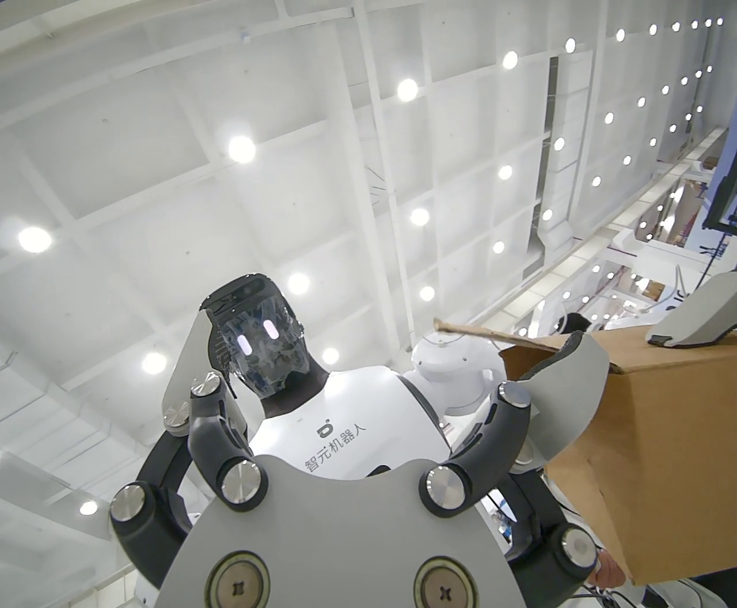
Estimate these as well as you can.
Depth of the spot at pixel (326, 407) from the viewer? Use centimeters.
36.8 centimeters
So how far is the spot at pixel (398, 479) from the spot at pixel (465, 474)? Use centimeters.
1.4 centimeters
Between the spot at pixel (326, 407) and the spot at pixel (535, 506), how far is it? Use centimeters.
31.7 centimeters
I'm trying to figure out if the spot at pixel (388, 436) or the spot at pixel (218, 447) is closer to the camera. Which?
the spot at pixel (218, 447)
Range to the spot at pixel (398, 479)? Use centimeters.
5.9 centimeters
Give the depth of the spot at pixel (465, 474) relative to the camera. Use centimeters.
5.7 centimeters
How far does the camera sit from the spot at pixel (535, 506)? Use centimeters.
7.5 centimeters
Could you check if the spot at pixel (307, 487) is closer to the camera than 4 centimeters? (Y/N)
N
